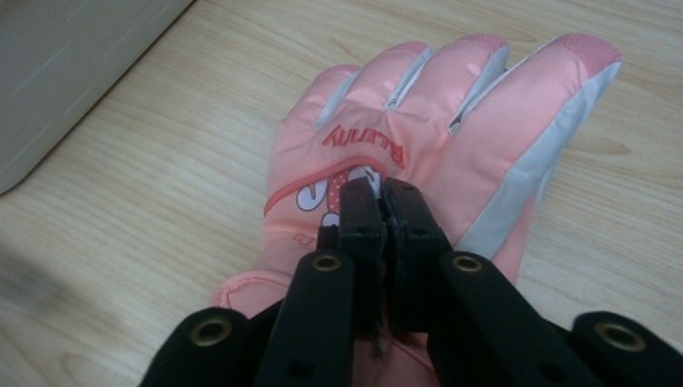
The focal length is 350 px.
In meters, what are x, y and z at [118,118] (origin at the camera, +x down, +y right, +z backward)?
(-0.045, -0.134, -0.209)

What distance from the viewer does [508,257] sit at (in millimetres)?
123

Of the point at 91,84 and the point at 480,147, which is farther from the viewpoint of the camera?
the point at 91,84

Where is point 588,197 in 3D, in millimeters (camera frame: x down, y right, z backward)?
(2, 133, -186)

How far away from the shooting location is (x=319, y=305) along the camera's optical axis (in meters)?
0.060

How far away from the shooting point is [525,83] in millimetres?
115

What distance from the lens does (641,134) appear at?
0.665ft

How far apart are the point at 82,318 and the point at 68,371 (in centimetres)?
2.2

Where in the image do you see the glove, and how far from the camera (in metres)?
(419, 152), 0.133 metres

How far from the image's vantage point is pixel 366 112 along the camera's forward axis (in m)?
0.148

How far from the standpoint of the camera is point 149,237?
0.178 metres

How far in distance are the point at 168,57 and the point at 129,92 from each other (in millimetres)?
34

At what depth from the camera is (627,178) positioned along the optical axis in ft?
0.627

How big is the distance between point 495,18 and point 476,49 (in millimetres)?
130

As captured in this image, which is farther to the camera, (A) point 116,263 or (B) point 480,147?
(A) point 116,263

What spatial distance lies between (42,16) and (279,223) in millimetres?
151

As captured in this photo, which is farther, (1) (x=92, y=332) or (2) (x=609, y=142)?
(2) (x=609, y=142)

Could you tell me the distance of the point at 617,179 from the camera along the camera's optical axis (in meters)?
0.190
